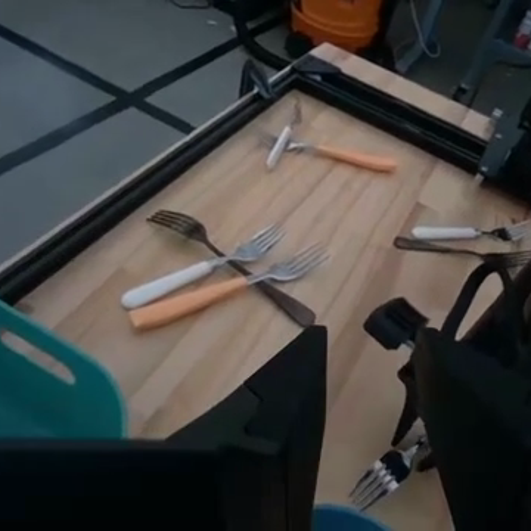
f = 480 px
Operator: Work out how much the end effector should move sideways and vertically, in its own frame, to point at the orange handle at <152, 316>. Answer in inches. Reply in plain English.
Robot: The alignment correction needed for the orange handle at <152, 316> in gripper coordinates is 6.7 in to the left and 4.9 in down.
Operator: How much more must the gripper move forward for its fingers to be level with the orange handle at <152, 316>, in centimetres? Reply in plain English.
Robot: The axial distance from the jaws to the orange handle at <152, 316> is 28.2 cm.
